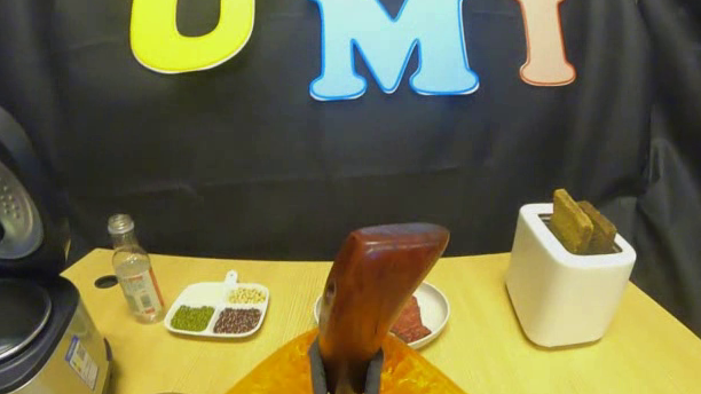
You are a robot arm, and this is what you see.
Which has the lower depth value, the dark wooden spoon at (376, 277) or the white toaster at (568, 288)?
the dark wooden spoon

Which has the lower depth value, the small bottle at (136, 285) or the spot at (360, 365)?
the spot at (360, 365)

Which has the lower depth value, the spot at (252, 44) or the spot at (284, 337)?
the spot at (284, 337)

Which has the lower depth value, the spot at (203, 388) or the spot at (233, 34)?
the spot at (203, 388)

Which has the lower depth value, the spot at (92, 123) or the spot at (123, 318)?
the spot at (123, 318)

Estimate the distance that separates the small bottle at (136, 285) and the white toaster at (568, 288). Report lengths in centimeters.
60.7 centimetres

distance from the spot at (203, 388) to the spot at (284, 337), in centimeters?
16.0 centimetres

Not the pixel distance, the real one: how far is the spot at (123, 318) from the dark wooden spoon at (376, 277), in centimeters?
62.2 centimetres

